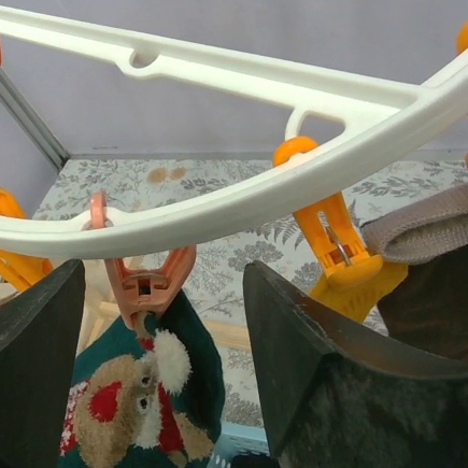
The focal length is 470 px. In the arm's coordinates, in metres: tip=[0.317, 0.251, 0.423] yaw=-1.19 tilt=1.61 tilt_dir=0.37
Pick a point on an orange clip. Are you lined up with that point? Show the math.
Orange clip: pixel (142, 285)
Going straight down, the gripper lands at: (163, 272)
Gap right in the picture ≈ -0.012 m
Gap up in the picture ≈ 0.005 m (measured parallel to the ground, though from here the point appears below the landing spot)
Picture right, in the arm's axes = (cos(yaw), sin(yaw)) = (cos(-1.19), sin(-1.19)) = (0.372, -0.928)
Picture up, in the arm's axes = (-sin(yaw), cos(yaw)) = (0.928, 0.372)
Move = gap right * picture right + gap up * picture up = -0.012 * (0.372, -0.928) + 0.005 * (0.928, 0.372) = (0.000, 0.013) m
New position = tip + move = (0.317, 0.251) + (0.000, 0.013) = (0.317, 0.264) m
Distance to move = sqrt(0.000^2 + 0.013^2) = 0.013 m
Lined up (within 0.02 m)? 0.013 < 0.02, so yes
